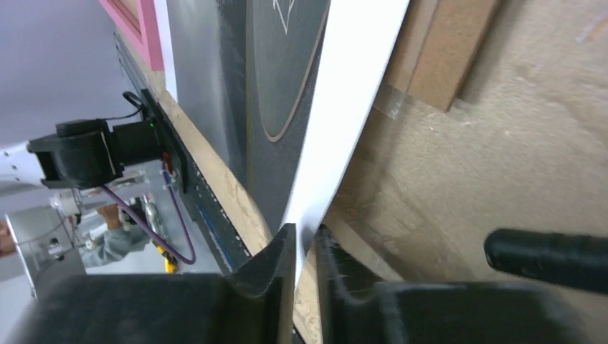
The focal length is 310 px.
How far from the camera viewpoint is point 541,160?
0.08 meters

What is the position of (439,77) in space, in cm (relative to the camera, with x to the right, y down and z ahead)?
(3.9, -3.0, 9.3)

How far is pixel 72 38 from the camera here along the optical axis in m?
0.57

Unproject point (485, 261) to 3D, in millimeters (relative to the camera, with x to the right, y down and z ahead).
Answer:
(57, 28, 100)

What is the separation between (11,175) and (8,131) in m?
0.31

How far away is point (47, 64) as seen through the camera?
57.3 centimetres

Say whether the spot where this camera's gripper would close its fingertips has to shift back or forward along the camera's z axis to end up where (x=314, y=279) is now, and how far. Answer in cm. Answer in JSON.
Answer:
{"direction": "forward", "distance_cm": 5.1}

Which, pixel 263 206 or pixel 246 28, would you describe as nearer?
pixel 246 28

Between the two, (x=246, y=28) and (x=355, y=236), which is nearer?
(x=355, y=236)

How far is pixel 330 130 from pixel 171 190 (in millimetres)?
497

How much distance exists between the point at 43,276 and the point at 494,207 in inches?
43.22

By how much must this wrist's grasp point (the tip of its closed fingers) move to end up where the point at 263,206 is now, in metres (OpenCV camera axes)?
(-0.031, -0.005, 0.074)

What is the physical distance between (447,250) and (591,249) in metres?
0.04

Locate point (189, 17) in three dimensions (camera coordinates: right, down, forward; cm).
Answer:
(-9.4, -12.4, 24.1)

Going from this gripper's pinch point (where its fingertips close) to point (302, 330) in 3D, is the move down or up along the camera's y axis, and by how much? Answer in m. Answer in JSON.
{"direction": "down", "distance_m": 0.094}

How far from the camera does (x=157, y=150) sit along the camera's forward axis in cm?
46.2

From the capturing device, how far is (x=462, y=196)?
0.330 ft

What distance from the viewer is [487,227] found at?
0.10m

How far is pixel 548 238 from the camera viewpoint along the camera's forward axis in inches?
3.08

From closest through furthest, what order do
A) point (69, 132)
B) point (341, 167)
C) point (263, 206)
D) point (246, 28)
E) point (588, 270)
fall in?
1. point (588, 270)
2. point (341, 167)
3. point (246, 28)
4. point (263, 206)
5. point (69, 132)

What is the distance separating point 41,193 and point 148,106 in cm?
42.0

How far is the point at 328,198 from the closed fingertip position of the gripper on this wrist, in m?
0.02

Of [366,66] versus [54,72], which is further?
[54,72]

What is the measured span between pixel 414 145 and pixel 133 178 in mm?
804

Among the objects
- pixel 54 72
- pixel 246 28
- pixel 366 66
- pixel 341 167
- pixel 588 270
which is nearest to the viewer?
pixel 588 270

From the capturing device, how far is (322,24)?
0.397ft

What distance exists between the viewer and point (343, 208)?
0.510 ft
